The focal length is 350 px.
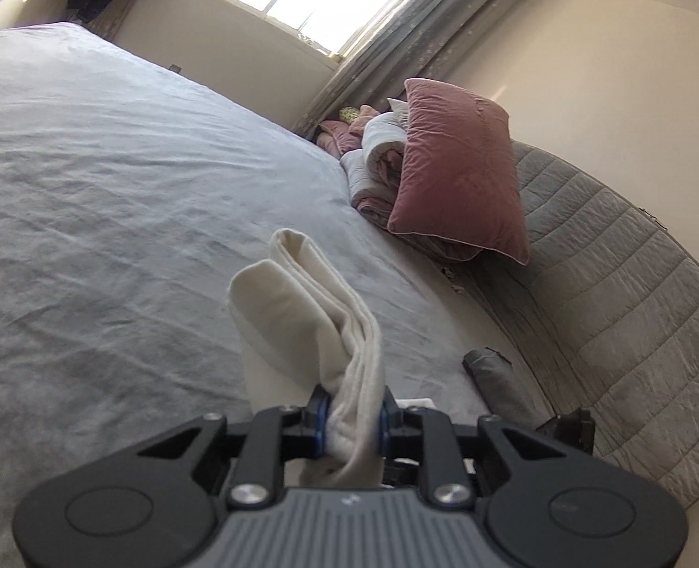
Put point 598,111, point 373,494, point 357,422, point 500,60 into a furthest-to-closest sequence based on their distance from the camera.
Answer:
1. point 500,60
2. point 598,111
3. point 357,422
4. point 373,494

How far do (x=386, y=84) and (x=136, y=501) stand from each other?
2663 millimetres

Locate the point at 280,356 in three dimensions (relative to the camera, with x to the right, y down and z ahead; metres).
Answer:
(-0.032, 0.033, 0.155)

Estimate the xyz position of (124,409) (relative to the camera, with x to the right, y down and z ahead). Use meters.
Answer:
(-0.161, 0.086, 0.197)

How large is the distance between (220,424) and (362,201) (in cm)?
103.1

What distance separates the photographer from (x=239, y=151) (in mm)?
798

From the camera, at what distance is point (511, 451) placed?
0.229 ft

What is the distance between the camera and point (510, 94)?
1691 millimetres

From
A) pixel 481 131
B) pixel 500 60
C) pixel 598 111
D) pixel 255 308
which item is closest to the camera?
pixel 255 308

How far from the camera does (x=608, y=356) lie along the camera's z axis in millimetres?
717

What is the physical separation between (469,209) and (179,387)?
833 mm

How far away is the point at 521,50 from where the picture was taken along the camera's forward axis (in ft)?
5.692

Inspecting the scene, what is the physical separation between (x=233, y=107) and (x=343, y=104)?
4.058 ft

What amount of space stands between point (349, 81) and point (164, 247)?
2.244 metres

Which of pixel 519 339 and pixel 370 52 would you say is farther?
pixel 370 52

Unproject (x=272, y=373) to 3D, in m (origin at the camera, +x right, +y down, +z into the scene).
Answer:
(-0.036, 0.042, 0.157)

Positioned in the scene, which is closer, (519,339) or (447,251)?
(519,339)

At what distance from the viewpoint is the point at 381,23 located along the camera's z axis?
6.378 feet

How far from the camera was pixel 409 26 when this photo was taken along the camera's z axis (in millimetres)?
1928

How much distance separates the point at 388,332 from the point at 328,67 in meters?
2.327

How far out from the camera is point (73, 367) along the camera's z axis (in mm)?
187

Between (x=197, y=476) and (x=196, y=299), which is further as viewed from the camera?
(x=196, y=299)

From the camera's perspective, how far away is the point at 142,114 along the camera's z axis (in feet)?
1.991
